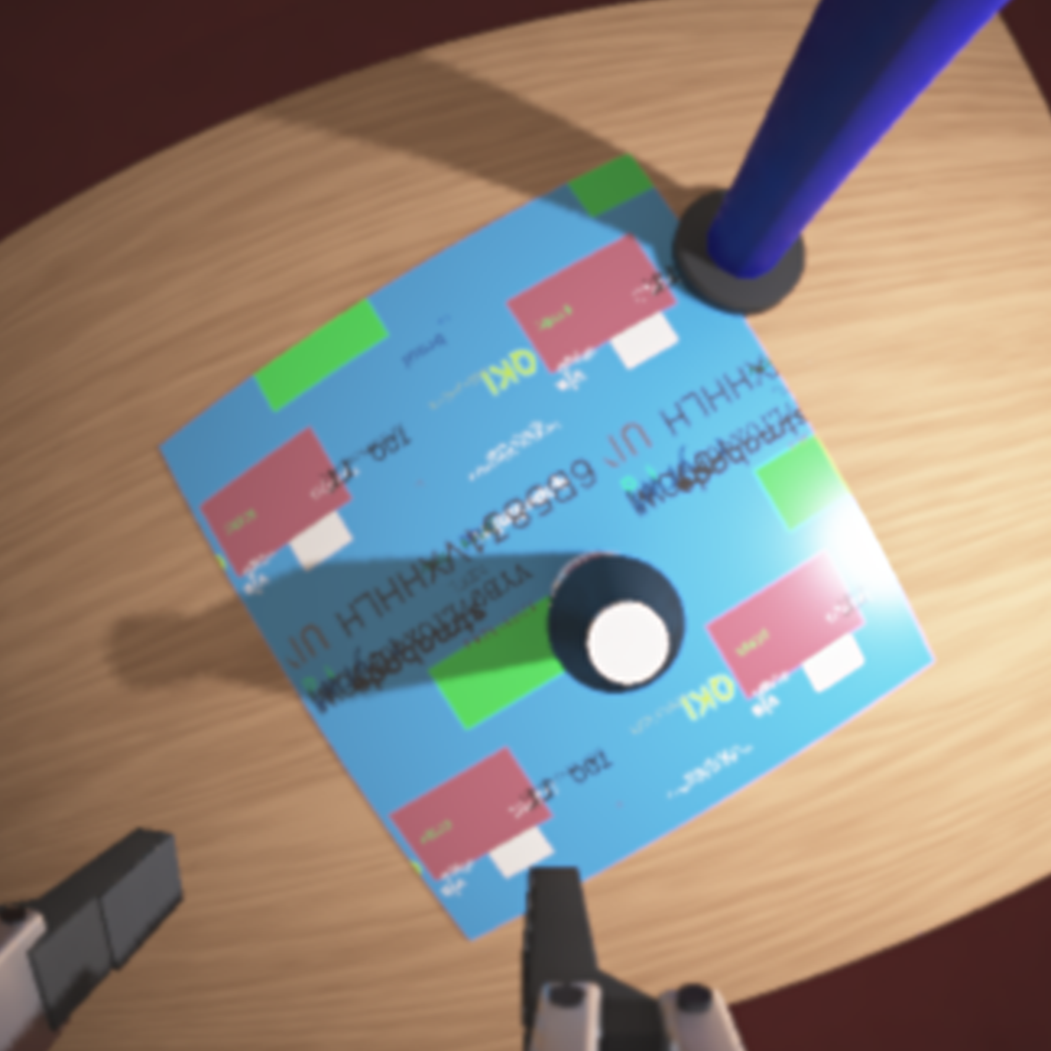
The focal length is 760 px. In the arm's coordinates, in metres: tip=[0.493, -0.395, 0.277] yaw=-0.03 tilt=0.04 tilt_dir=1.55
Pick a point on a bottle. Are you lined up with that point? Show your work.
Bottle: pixel (621, 627)
Going straight down, the gripper lands at: (502, 630)
Offset right in the picture ≈ 0.060 m
Offset up in the picture ≈ 0.028 m
Picture right, in the arm's axes = (cos(yaw), sin(yaw)) = (cos(-0.03), sin(-0.03)) = (1.000, -0.030)
Picture up, in the arm's axes = (-sin(yaw), cos(yaw)) = (0.030, 1.000)
Move = offset right × picture right + offset up × picture up = 0.060 × (1.000, -0.030) + 0.028 × (0.030, 1.000) = (0.061, 0.026) m
Target = tip + move = (0.493, -0.395) + (0.061, 0.026) = (0.554, -0.369) m
Length of the move = √(0.061² + 0.026²) = 0.066 m
Lined up (within 0.02 m)? 0.066 ≥ 0.02, so no
